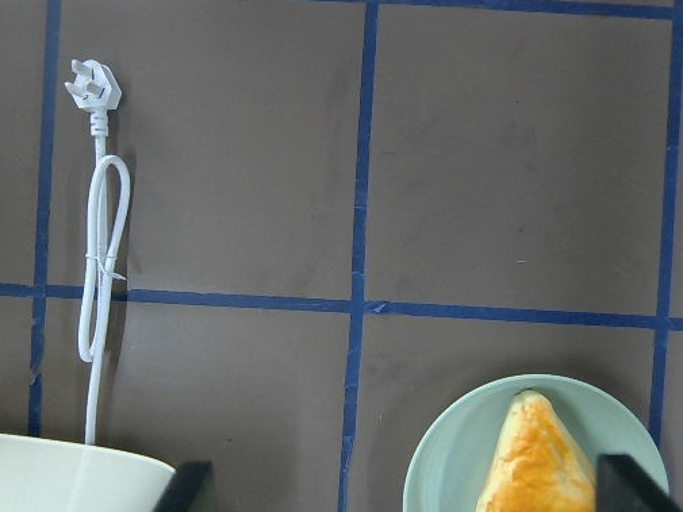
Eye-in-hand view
[request] How far off is the surface at (662, 208) from the point at (39, 501) (m)?
[reply] 0.496m
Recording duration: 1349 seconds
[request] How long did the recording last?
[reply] The recording lasted 1349 seconds.
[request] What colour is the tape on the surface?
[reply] The tape is blue.
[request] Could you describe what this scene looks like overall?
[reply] A dark grey-brown surface is divided into large squares by strips of blue tape. A pale green plate holding a golden-brown piece of bread or pastry sits at the lower right. On the left, a bundled white cord with a plug runs down to a white object that is only partly in view.
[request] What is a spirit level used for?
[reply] A spirit level is used to check whether a surface is perfectly horizontal or vertical.
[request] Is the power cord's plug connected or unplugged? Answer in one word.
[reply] Unplugged
